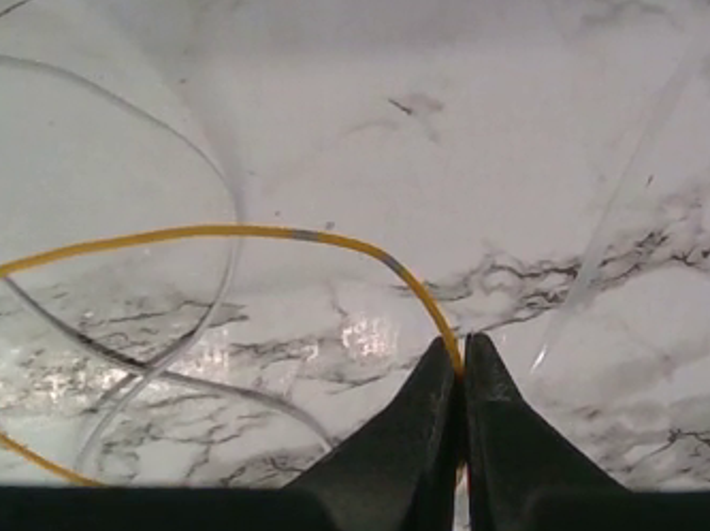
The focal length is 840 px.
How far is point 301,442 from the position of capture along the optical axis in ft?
0.781

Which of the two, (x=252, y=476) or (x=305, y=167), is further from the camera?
(x=252, y=476)

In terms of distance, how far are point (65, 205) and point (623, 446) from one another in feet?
0.602

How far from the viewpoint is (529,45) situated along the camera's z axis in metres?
0.208

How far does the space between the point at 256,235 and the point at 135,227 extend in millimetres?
28

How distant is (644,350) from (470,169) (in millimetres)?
89

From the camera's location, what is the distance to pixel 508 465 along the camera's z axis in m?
0.085

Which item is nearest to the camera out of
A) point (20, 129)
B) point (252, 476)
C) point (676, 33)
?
point (20, 129)

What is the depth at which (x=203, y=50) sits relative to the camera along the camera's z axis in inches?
7.56

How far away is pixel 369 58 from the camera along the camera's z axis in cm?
20.0

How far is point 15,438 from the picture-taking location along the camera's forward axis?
219 millimetres

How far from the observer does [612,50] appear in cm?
21.3

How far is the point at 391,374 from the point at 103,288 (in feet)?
0.259

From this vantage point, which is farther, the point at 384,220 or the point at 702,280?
the point at 702,280

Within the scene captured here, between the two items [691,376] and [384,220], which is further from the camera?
[691,376]

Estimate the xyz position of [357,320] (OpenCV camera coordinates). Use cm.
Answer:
(0.1, 1.5, 22.7)

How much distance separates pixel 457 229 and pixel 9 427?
121 mm

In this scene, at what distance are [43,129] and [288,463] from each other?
11.0 cm

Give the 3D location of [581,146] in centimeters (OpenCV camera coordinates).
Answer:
(6.1, -3.3, 22.2)

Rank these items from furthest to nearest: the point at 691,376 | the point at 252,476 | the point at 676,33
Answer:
the point at 691,376 → the point at 252,476 → the point at 676,33

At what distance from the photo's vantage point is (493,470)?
0.279 ft

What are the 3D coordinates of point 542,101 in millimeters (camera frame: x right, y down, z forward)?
(49, -43, 214)

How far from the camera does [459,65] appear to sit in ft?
0.675
